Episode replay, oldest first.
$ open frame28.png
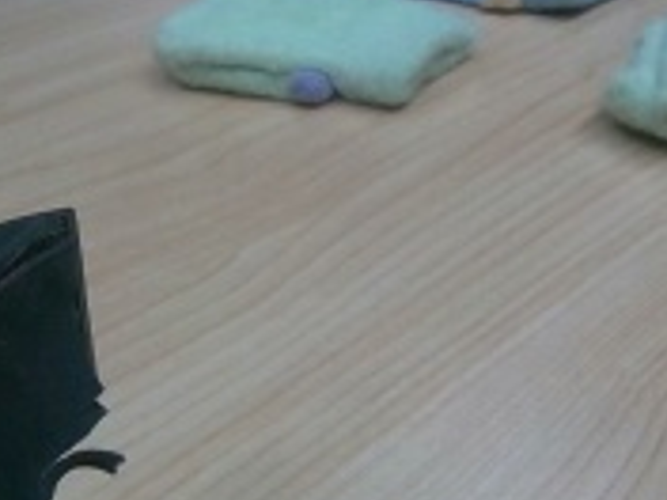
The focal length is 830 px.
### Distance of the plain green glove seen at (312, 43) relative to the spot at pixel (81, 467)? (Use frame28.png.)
182 mm

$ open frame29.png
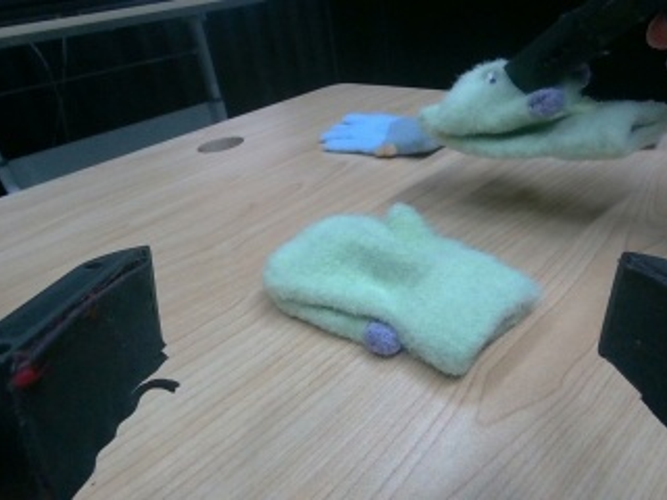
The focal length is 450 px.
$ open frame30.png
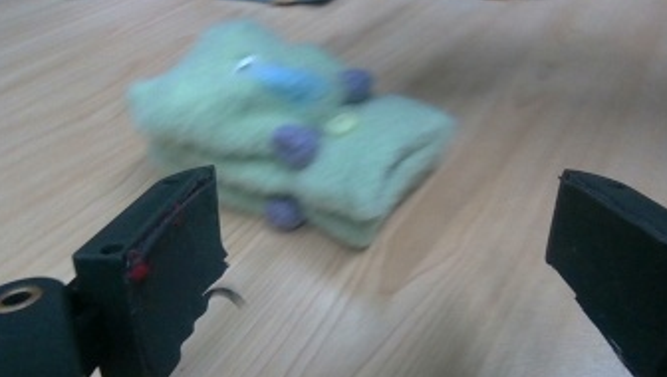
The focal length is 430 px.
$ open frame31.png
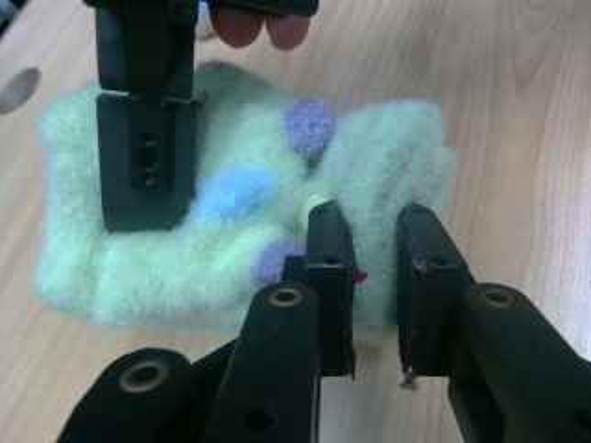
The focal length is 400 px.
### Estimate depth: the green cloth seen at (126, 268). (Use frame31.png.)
120 mm

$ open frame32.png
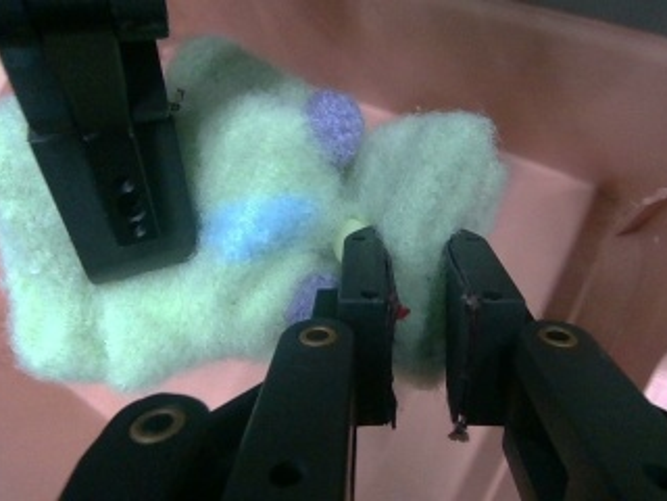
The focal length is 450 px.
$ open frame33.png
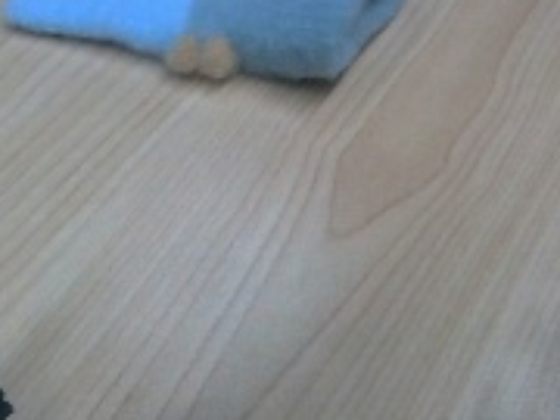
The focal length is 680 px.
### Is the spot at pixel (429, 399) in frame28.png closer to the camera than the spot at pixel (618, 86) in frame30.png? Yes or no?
Yes

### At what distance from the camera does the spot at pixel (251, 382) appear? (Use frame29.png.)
182 mm

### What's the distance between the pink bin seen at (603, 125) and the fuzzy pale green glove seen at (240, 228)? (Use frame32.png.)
98 mm

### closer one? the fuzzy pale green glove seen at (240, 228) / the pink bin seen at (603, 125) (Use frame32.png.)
The fuzzy pale green glove

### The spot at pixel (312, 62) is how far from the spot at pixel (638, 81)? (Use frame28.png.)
115 mm

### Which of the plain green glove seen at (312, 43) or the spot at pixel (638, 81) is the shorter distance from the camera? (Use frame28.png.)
The spot at pixel (638, 81)

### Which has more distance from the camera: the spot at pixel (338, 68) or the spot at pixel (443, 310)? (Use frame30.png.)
The spot at pixel (338, 68)

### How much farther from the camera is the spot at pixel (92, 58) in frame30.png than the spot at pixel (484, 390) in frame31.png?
227 mm

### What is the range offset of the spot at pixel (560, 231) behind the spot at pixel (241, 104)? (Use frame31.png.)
27 mm

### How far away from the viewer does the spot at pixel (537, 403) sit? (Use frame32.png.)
61 mm

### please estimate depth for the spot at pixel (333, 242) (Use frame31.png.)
81 mm

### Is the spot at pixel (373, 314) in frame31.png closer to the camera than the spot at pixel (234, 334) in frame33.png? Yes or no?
Yes

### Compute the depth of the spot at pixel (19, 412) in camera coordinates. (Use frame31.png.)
210 mm

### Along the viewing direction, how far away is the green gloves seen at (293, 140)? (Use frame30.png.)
149 mm

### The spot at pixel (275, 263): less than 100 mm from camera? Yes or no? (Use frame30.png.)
No

